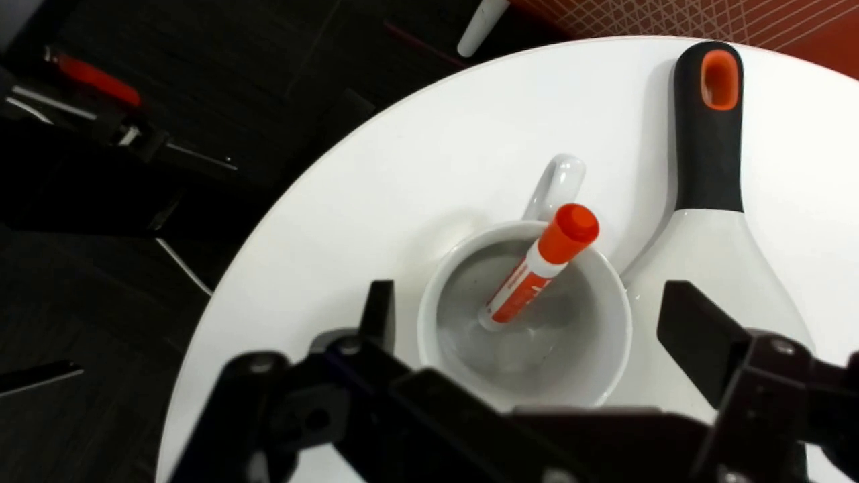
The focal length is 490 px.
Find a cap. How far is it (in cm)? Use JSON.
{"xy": [571, 233], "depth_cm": 16.2}
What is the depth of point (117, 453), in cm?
99.5
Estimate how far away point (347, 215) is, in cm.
30.6
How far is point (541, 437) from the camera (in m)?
0.081
